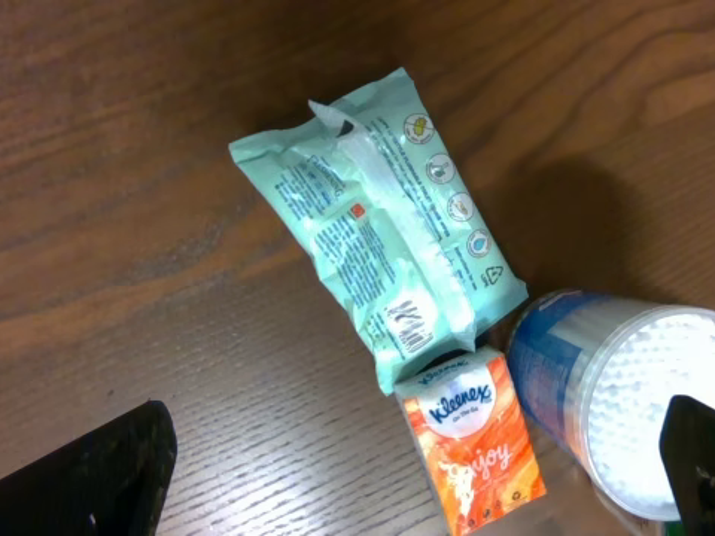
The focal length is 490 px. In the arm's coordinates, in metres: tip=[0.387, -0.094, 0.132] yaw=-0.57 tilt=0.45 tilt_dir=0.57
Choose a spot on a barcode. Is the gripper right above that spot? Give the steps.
Barcode: at (408, 326)
Going straight down, the gripper lands at: (355, 337)
Offset right in the image ~ 0.024 m
Offset up in the image ~ 0.005 m
Image right, in the arm's axes = (cos(yaw), sin(yaw)) = (cos(-0.57), sin(-0.57)) = (0.842, -0.540)
Image up, in the arm's axes = (-sin(yaw), cos(yaw)) = (0.540, 0.842)
Move = offset right * image right + offset up * image up = 0.024 * (0.842, -0.540) + 0.005 * (0.540, 0.842) = (0.023, -0.009) m
Goal = tip + move = (0.387, -0.094) + (0.023, -0.009) = (0.410, -0.103) m
Distance to move = sqrt(0.023**2 + (-0.009)**2) = 0.025 m
Lined up (within 0.02 m)? 0.025 >= 0.02, so no
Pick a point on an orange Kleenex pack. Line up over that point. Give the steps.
Orange Kleenex pack: at (459, 396)
Going straight down, the gripper lands at: (355, 337)
Offset right in the image ~ 0.046 m
Offset up in the image ~ -0.025 m
Image right, in the arm's axes = (cos(yaw), sin(yaw)) = (cos(-0.57), sin(-0.57)) = (0.842, -0.540)
Image up, in the arm's axes = (-sin(yaw), cos(yaw)) = (0.540, 0.842)
Move = offset right * image right + offset up * image up = 0.046 * (0.842, -0.540) + (-0.025) * (0.540, 0.842) = (0.025, -0.046) m
Goal = tip + move = (0.387, -0.094) + (0.025, -0.046) = (0.412, -0.140) m
Distance to move = sqrt(0.025**2 + (-0.046)**2) = 0.052 m
Lined up before moving (within 0.02 m)? 0.052 >= 0.02, so no
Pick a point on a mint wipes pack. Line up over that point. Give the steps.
Mint wipes pack: at (352, 173)
Going straight down, the gripper lands at: (355, 337)
Offset right in the image ~ -0.003 m
Offset up in the image ~ 0.071 m
Image right, in the arm's axes = (cos(yaw), sin(yaw)) = (cos(-0.57), sin(-0.57)) = (0.842, -0.540)
Image up, in the arm's axes = (-sin(yaw), cos(yaw)) = (0.540, 0.842)
Move = offset right * image right + offset up * image up = -0.003 * (0.842, -0.540) + 0.071 * (0.540, 0.842) = (0.036, 0.061) m
Goal = tip + move = (0.387, -0.094) + (0.036, 0.061) = (0.423, -0.033) m
Distance to move = sqrt(0.036**2 + 0.061**2) = 0.071 m
Lined up before moving (within 0.02 m)? 0.071 >= 0.02, so no
